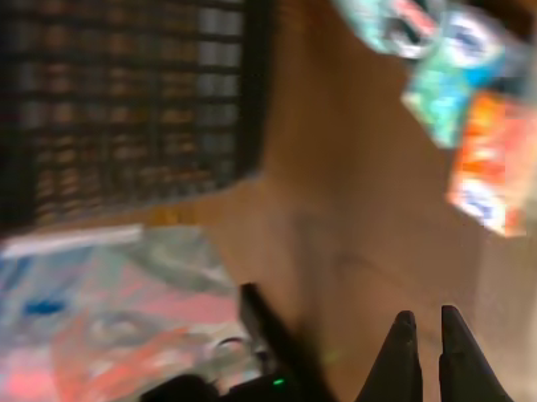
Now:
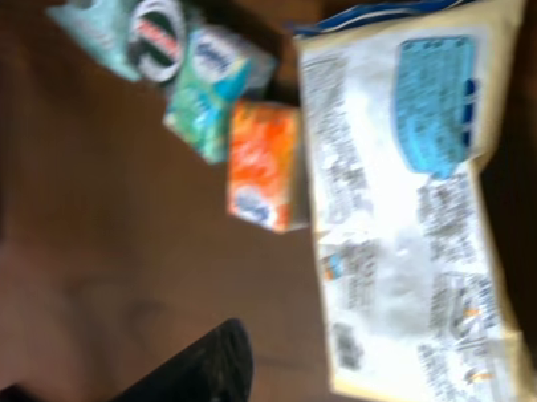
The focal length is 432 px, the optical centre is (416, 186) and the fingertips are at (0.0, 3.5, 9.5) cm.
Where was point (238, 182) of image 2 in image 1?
[466, 174]
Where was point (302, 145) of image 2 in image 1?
out of view
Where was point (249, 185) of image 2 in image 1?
[480, 180]
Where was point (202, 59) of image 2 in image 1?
[457, 42]
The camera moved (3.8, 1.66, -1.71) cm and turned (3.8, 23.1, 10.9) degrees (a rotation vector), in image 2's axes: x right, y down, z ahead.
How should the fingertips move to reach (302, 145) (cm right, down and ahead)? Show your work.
In image 1: out of view, so can't triangulate
Estimated depth ≈ 24.8 cm
Right of the camera = (x - centre x) × depth / focal length = (302 - 416) × 24.8 / 432 = -6.5 cm
Down from the camera = (y - centre y) × depth / focal length = (145 - 186) × 24.8 / 432 = -2.4 cm
Offset = (right, down, depth) - fingertips = (-6.5, -2.4, 24.8) - (0.0, 3.5, 9.5) = (-6.5, -5.9, 15.3) cm
Between the fingers? no
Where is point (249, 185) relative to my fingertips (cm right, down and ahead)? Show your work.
In image 1: (480, 180)
Lens distortion: small
Corrected for the turn = (480, 180) rotated by (-3.8, -23.1, -10.9) degrees = (304, 214)
Disparity in x = 304 - 249 = 55 px
Pixels from centre = 304 - 416 = -112 px
Depth = (focal length × move right - pixels from centre × move ahead) / disparity = (432 × 3.8 - (-112) × (-1.71)) / 55 = (1641.6 - 191.52) / 55 = 1450.08 / 55 = 26.4 cm
Right of the camera = (x - centre x) × depth / focal length = (249 - 416) × 26.4 / 432 = -10.2 cm
Down from the camera = (y - centre y) × depth / focal length = (185 - 186) × 26.4 / 432 = -0.1 cm
Offset = (right, down, depth) - fingertips = (-10.2, -0.1, 26.4) - (0.0, 3.5, 9.5) = (-10.2, -3.6, 16.9) cm
Between the fingers? no
